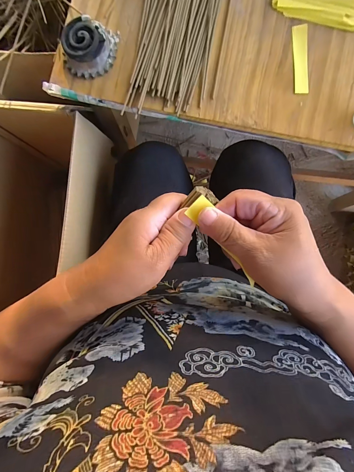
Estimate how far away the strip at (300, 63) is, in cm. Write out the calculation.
Edge pixels: (299, 24), (300, 94)
Actual size ~ 11.0 cm
Size in the image = sqrt((300 - 299)**2 + (94 - 24)**2) = 70 px
Focal length ~ 230 px
Depth = focal length * actual size / size in the image = 230 * 11.0 / 70 = 36.1 cm
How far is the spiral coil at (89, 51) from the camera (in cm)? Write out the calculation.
Edge pixels: (87, 15), (87, 79)
Actual size ~ 10.3 cm
Size in the image = 79 - 15 = 64 px
Depth = focal length * actual size / size in the image = 230 * 10.3 / 64 = 37.0 cm
